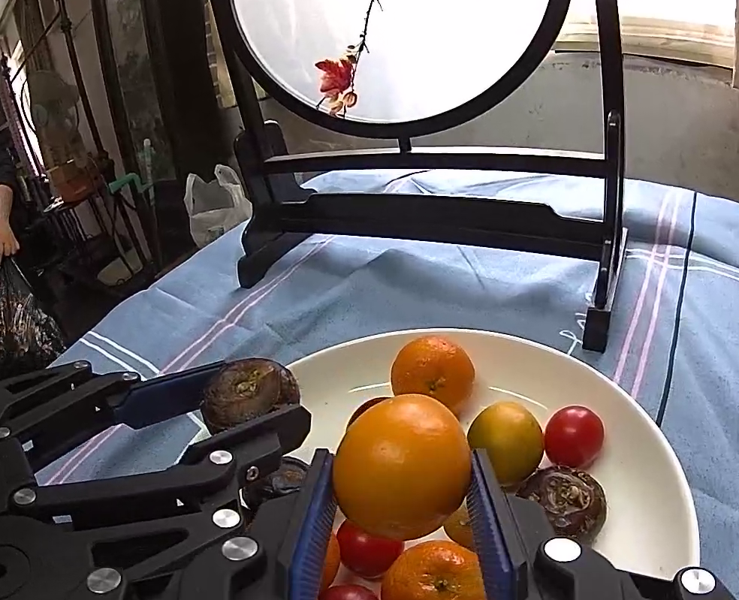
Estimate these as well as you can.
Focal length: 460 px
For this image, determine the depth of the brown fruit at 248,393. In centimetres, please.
approximately 16.9 cm
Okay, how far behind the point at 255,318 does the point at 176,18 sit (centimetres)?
approximately 82.9 cm
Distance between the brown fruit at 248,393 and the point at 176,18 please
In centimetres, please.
approximately 155.8 cm
